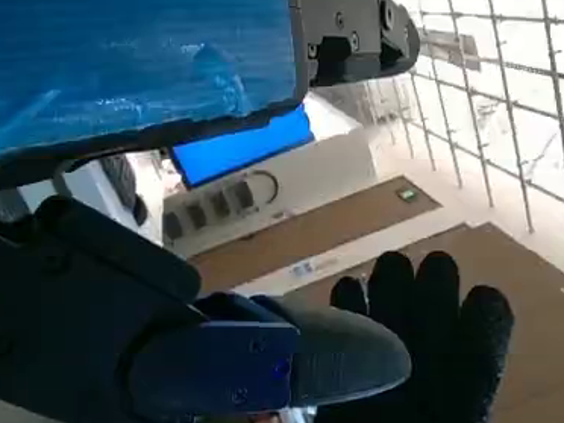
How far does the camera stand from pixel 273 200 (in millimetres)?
5113

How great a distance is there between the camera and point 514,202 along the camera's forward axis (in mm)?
4396

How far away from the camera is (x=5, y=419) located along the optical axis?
2287 millimetres

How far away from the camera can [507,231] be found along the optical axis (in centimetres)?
401.1

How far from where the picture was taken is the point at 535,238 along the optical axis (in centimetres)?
393.1

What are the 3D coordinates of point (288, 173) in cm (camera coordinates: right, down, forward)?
(6.2, -32.4, 510.8)

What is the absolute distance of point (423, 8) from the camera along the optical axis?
486.1 cm

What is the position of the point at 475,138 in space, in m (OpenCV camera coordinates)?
(1.568, -0.590, 4.759)

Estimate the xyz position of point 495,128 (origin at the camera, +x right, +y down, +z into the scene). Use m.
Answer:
(1.649, -0.646, 4.534)

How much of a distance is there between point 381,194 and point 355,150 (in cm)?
44.1

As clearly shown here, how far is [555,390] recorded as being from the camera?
2.532 metres

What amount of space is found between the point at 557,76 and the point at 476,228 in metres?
1.111

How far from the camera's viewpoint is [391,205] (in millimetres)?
4850

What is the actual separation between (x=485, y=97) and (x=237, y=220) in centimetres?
225.3

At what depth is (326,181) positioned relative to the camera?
5143 millimetres
